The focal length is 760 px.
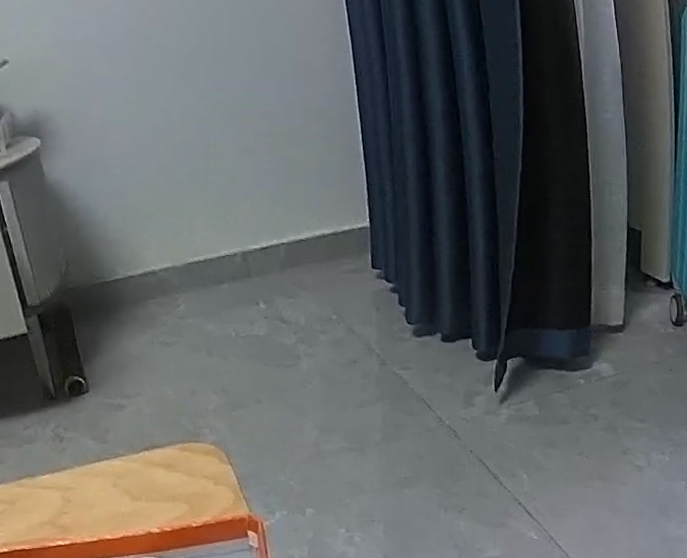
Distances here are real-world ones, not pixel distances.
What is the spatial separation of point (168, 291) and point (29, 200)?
509 millimetres

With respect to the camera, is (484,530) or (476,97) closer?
(484,530)

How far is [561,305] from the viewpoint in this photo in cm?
122.6

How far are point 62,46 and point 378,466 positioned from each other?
1.05m

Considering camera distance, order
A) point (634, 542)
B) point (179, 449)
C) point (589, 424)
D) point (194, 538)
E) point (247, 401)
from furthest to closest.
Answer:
point (247, 401) > point (589, 424) > point (634, 542) > point (179, 449) > point (194, 538)

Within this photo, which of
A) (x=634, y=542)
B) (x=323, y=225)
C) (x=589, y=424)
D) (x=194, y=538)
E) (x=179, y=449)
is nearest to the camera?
(x=194, y=538)

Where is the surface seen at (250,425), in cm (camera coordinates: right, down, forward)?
(-14.7, 23.4, 119.5)

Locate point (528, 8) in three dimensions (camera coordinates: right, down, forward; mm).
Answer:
(288, -404, 1063)

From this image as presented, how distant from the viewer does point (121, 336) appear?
1.54 metres

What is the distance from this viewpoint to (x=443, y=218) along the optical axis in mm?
1324

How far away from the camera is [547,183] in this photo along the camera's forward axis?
3.784ft

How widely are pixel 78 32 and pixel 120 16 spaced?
0.302 feet

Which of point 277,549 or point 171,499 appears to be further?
point 277,549

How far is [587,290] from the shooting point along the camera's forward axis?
49.26 inches

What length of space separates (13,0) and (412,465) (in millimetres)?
1184

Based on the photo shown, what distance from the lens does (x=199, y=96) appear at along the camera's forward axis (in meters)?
1.60

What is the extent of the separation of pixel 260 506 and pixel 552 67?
2.541 feet

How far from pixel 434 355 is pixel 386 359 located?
8.9 cm

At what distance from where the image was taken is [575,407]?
3.889 feet

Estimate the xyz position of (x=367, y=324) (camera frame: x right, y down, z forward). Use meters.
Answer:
(0.048, 0.090, 1.519)

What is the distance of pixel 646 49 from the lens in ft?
4.71

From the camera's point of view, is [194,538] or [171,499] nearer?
[194,538]

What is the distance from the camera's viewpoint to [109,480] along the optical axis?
0.42 m
